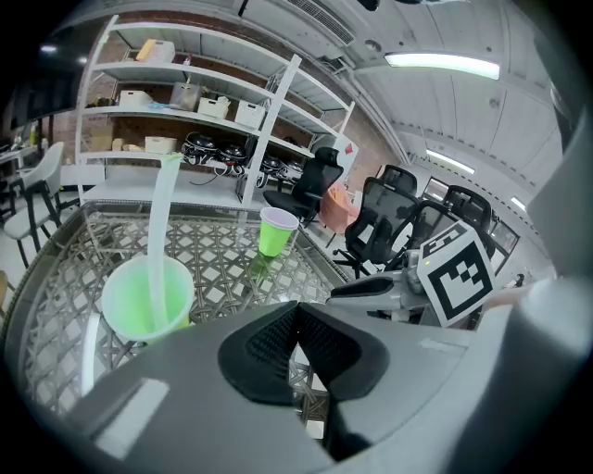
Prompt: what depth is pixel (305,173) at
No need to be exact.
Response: 1.7 m

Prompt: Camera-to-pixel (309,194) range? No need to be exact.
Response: 1.2 m

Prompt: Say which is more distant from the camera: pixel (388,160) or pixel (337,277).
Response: pixel (388,160)

